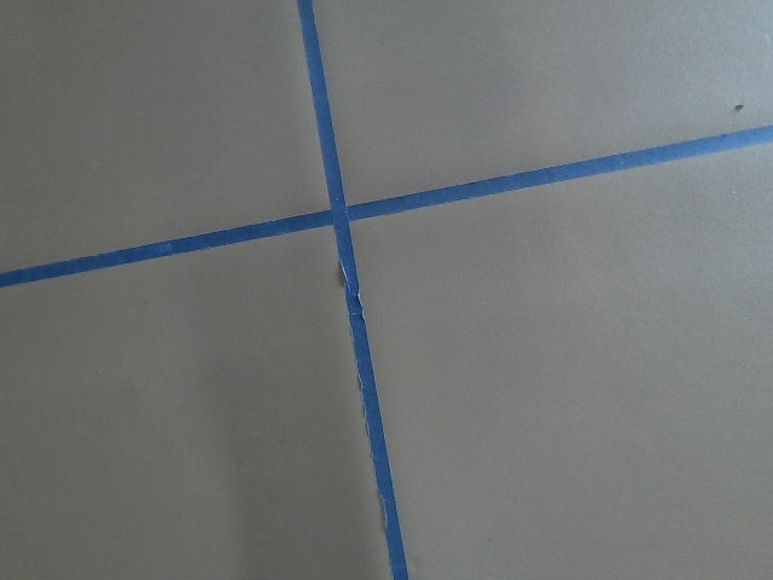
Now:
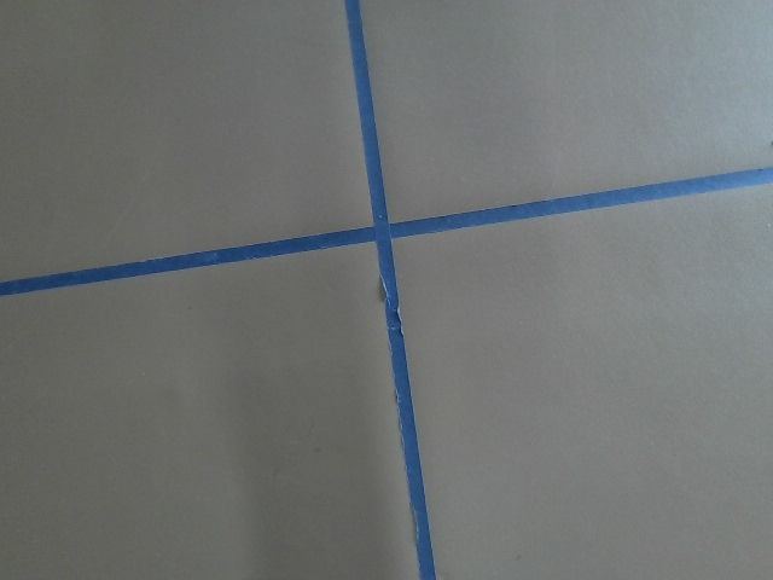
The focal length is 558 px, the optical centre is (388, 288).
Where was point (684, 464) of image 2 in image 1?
[654, 440]
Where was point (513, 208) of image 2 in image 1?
[473, 185]
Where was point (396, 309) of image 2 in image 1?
[357, 294]
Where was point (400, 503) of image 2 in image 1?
[368, 491]
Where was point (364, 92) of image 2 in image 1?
[315, 71]
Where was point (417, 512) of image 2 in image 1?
[385, 500]
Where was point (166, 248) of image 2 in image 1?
[118, 240]
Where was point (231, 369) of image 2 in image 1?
[190, 362]
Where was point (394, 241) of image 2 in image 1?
[352, 223]
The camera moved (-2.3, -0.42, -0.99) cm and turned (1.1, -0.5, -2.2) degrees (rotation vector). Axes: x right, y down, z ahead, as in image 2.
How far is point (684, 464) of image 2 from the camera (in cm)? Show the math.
Same point in image 1: (654, 440)
Lens distortion: small
With the camera's turn undone = (654, 440) rotated by (-1.1, 0.5, 2.2) degrees = (655, 463)
Disparity in x = 655 - 684 = -29 px
Pixels from centre = 655 - 388 = 267 px
Depth = (focal length * move right - pixels from centre * move ahead) / disparity = (558 * (-2.3) - 267 * (-0.99)) / (-29) = (-1283.4 - (-264.33)) / (-29) = -1019.07 / (-29) = 35.1 cm
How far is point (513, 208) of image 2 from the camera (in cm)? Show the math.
Same point in image 1: (473, 185)
Lens distortion: small
With the camera's turn undone = (473, 185) rotated by (-1.1, 0.5, 2.2) degrees = (481, 199)
Disparity in x = 481 - 513 = -32 px
Pixels from centre = 481 - 388 = 93 px
Depth = (focal length * move right - pixels from centre * move ahead) / disparity = (558 * (-2.3) - 93 * (-0.99)) / (-32) = (-1283.4 - (-92.07)) / (-32) = -1191.33 / (-32) = 37.2 cm
